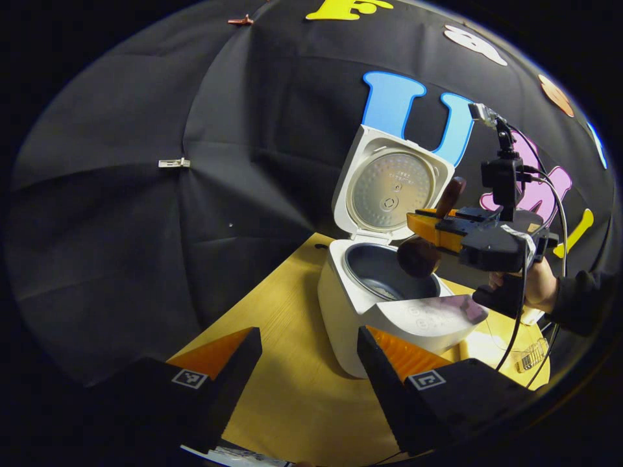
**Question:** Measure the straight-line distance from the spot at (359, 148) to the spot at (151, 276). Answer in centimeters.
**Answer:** About 68.0 cm apart.

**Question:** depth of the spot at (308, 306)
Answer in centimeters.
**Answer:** Around 41.5 cm.

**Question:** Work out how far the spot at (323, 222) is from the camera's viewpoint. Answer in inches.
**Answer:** That's 29.1 in.

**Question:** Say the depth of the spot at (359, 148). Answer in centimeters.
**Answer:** 32.1 cm, roughly.

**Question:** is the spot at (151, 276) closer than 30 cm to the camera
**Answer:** No.

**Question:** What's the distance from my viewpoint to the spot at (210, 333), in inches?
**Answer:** I'd say 10.9 in.

